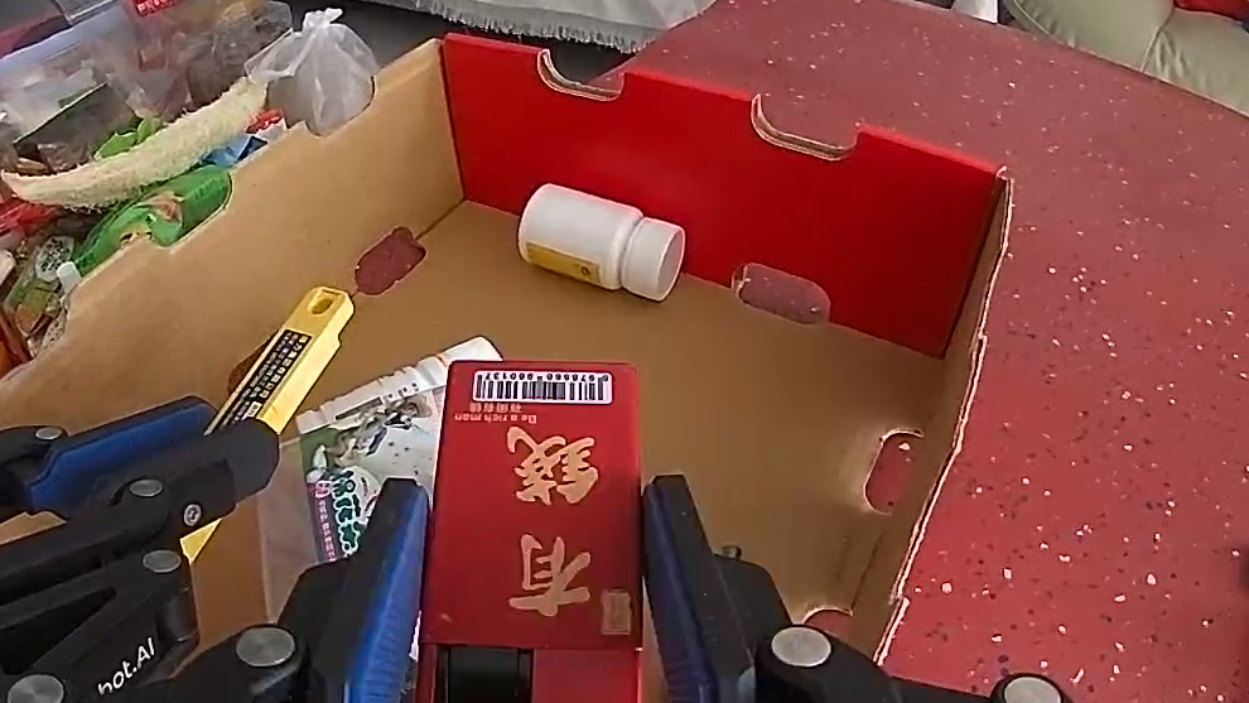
Does the small white bottle at pixel (579, 236) surpass 2.1cm in width?
[A] Yes [B] No
[A] Yes

